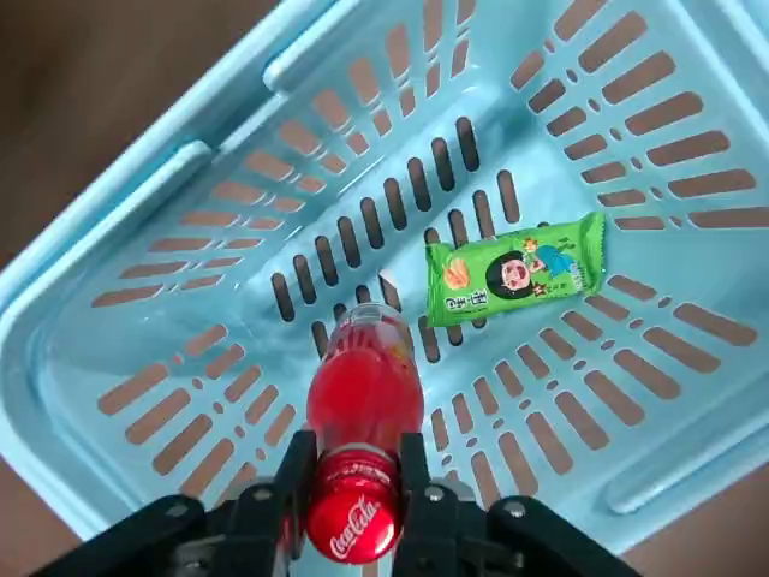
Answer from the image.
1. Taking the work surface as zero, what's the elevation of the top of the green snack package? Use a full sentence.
Measured up from the work surface, the highest point of the green snack package is at 4.0 cm.
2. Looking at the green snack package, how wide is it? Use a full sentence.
The breadth of the green snack package is about 4.9 cm.
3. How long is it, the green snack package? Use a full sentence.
The longest measurement of the green snack package is around 11.8 cm.
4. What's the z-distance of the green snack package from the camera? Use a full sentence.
The image puts the green snack package at a depth of 30.8 cm.
